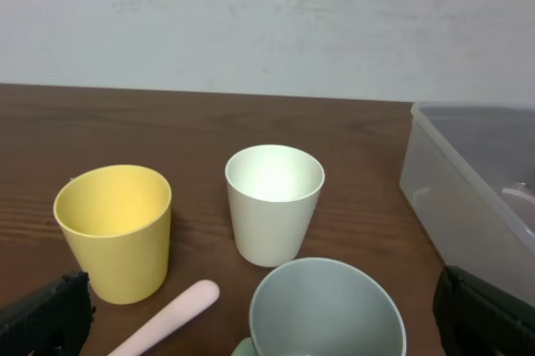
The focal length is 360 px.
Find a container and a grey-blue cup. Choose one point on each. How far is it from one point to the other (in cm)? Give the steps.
Container: at (505, 172), depth ~ 41.1 cm
Grey-blue cup: at (323, 316), depth ~ 22.1 cm
Difference across the image ~ 25.9 cm
Depth difference = 41.1 - 22.1 = 19.0 cm
Total distance = sqrt(difference across the image**2 + depth difference**2) = sqrt(25.9**2 + 19.0**2) = 32.1 cm
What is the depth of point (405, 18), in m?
0.53
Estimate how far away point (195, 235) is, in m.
0.33
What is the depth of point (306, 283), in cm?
21.1
